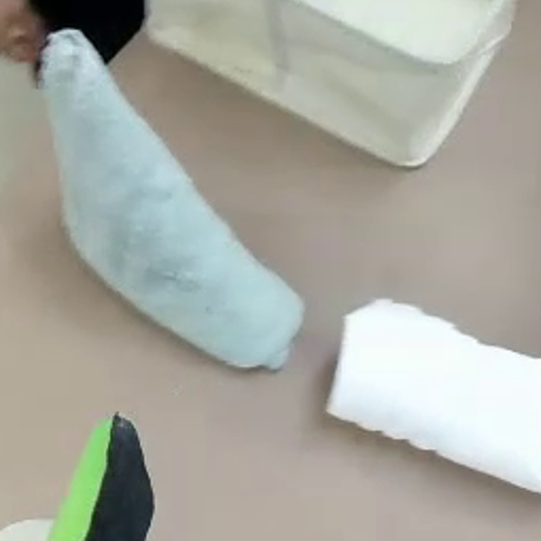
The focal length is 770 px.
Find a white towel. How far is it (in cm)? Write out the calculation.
Pixel: (478, 404)
Opposite edges: (439, 453), (478, 343)
Apparent size = sqrt((478 - 439)**2 + (453 - 343)**2) = 117 px
True size ~ 7.6 cm
Distance = focal length * true size / apparent size = 770 * 7.6 / 117 = 50.0 cm
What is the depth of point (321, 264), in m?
0.585
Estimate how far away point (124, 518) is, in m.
0.120
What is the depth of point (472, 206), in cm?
61.1
